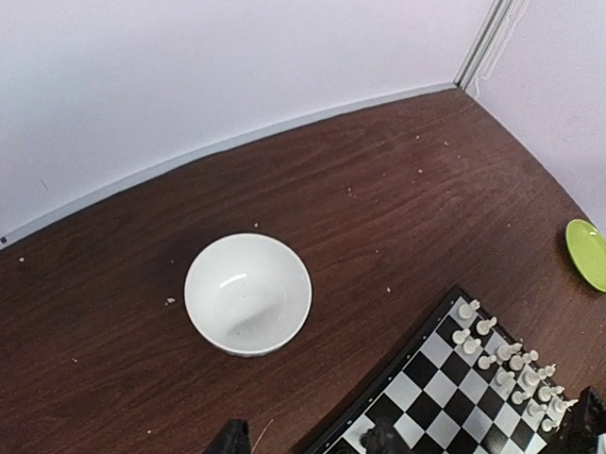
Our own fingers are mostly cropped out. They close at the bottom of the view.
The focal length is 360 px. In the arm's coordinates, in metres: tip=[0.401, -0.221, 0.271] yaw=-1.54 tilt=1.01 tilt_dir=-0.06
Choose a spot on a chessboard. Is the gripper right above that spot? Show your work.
Chessboard: pixel (457, 417)
Where the gripper would land: (267, 451)
Gap right in the image: about 0.201 m
Gap up in the image: about 0.029 m
Image right, in the arm's axes = (cos(yaw), sin(yaw)) = (cos(-1.54), sin(-1.54)) = (0.031, -1.000)
Image up, in the arm's axes = (-sin(yaw), cos(yaw)) = (1.000, 0.031)
Move = gap right * image right + gap up * image up = 0.201 * (0.031, -1.000) + 0.029 * (1.000, 0.031) = (0.035, -0.200) m
New position = tip + move = (0.401, -0.221) + (0.035, -0.200) = (0.436, -0.421) m
Distance to move = sqrt(0.035^2 + (-0.200)^2) = 0.203 m
Lined up (within 0.02 m)? 0.203 >= 0.02, so no
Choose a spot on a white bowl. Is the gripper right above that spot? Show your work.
White bowl: pixel (247, 284)
Where the gripper would land: (267, 451)
Gap right in the image: about -0.031 m
Gap up in the image: about 0.165 m
Image right, in the arm's axes = (cos(yaw), sin(yaw)) = (cos(-1.54), sin(-1.54)) = (0.031, -1.000)
Image up, in the arm's axes = (-sin(yaw), cos(yaw)) = (1.000, 0.031)
Move = gap right * image right + gap up * image up = -0.031 * (0.031, -1.000) + 0.165 * (1.000, 0.031) = (0.164, 0.036) m
New position = tip + move = (0.401, -0.221) + (0.164, 0.036) = (0.565, -0.185) m
Distance to move = sqrt(0.164^2 + 0.036^2) = 0.168 m
Lined up (within 0.02 m)? 0.168 >= 0.02, so no
